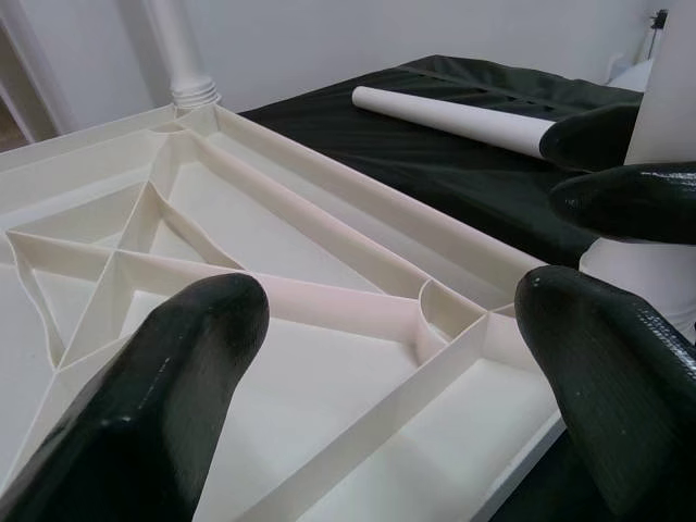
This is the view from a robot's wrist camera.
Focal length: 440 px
The point at (125,321) is it farther from camera than the point at (361,483)? Return JSON. Answer: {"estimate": true}
Less than 500 millimeters between the lens and the point at (278,246)? Return JSON. Answer: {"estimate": true}
how far is it the point at (125,321) to the point at (510,21)
Report lengths in millimeters. Return JSON. Answer: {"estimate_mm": 844}
300 millimeters: is the point at (146,70) farther than that from the camera? Return JSON. Answer: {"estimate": true}
